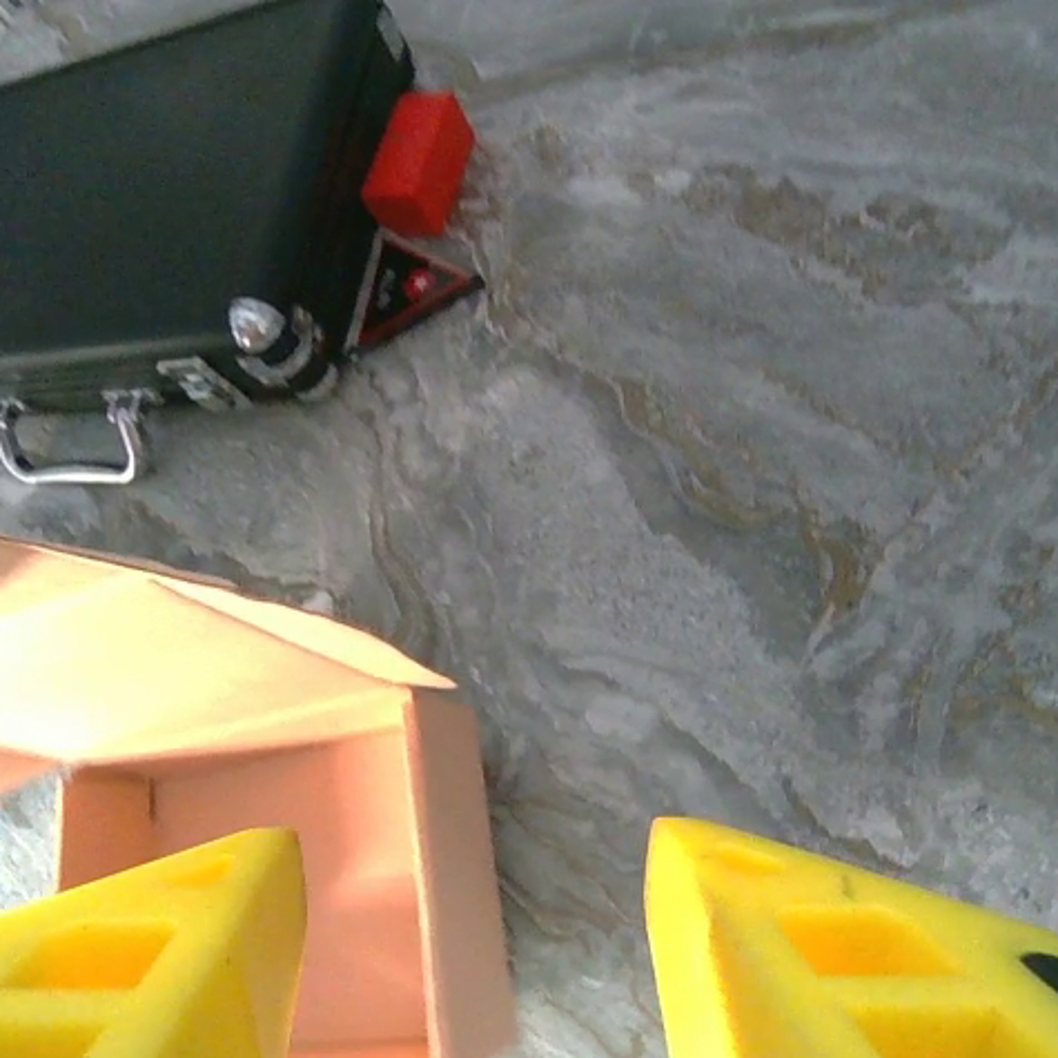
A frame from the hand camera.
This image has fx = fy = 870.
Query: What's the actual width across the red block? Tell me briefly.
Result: Around 1.5 inches, I'd say.
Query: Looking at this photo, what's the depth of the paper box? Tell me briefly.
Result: Looks like 10.6 inches.
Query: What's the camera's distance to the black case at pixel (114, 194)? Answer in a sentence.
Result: The depth is 16.5 inches.
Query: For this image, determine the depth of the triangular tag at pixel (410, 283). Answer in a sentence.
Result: It's 15.6 inches away.
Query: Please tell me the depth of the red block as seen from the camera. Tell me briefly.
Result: 15.3 inches or so.
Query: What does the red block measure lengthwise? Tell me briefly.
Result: Roughly 2.6 inches at its longest.
